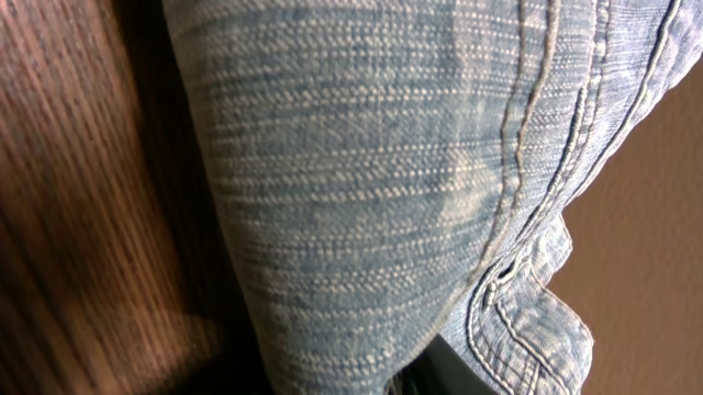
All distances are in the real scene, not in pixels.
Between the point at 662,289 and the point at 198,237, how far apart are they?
27.5 cm

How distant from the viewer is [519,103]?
0.217 ft

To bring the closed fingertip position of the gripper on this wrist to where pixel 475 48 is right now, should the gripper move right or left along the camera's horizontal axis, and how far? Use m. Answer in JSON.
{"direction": "right", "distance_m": 0.020}

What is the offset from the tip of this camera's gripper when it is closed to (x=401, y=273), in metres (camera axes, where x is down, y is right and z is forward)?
(-0.022, 0.009, -0.038)

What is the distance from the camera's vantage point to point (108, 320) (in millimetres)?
63

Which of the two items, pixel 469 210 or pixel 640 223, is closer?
pixel 469 210

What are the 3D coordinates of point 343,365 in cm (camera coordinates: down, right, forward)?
(2.7, -0.1, 5.7)

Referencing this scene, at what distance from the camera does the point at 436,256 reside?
61 mm

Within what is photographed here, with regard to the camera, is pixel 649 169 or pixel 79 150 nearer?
pixel 79 150

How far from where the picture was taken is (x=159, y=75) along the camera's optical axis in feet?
0.212

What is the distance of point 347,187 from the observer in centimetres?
5.1

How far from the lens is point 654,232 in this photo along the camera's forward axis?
0.705 feet

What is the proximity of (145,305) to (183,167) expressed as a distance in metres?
0.027

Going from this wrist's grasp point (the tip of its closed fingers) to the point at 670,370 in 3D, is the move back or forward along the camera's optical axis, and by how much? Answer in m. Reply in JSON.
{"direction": "forward", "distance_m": 0.134}

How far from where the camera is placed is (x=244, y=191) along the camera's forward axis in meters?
0.052

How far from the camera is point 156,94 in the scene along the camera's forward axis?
6.5 centimetres

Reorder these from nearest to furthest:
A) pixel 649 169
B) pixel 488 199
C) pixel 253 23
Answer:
pixel 253 23 → pixel 488 199 → pixel 649 169

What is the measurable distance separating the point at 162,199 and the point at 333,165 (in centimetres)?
3.8

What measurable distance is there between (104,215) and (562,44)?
0.090 metres

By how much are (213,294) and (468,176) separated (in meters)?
0.059

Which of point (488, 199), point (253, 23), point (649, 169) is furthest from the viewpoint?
point (649, 169)

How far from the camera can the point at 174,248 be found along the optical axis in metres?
0.070

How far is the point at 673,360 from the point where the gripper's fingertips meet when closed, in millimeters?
256

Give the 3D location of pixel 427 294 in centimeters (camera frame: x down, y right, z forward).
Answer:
(1.7, 1.3, 6.2)

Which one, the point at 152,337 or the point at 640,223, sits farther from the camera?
the point at 640,223

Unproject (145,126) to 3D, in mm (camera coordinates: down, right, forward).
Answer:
(-13, -37, 64)
